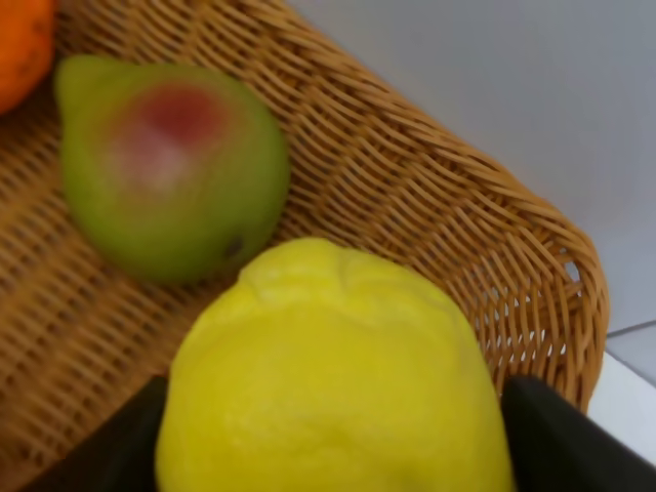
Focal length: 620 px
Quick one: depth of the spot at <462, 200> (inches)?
9.3 inches
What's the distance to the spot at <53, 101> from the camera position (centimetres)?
23.6 centimetres
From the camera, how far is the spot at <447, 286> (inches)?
10.1 inches
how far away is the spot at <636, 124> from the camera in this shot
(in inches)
8.3 inches
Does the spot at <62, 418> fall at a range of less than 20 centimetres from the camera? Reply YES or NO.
YES
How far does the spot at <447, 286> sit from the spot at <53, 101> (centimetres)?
17.1 centimetres
